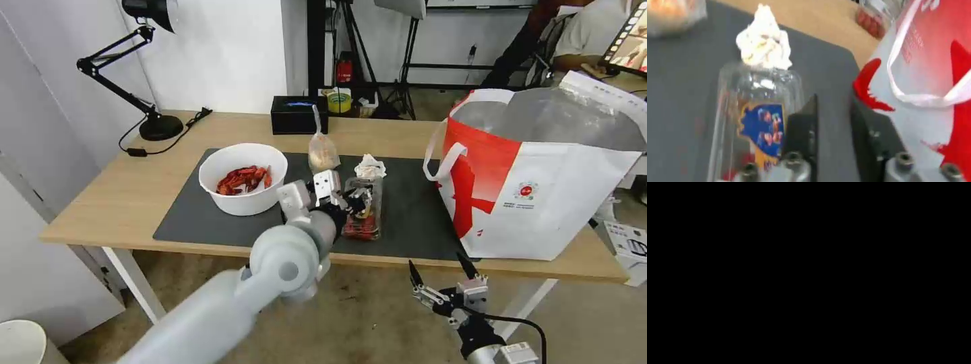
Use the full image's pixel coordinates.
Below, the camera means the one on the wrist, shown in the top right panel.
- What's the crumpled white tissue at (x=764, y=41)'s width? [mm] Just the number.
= 89
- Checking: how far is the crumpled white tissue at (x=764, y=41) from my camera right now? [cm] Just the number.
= 35
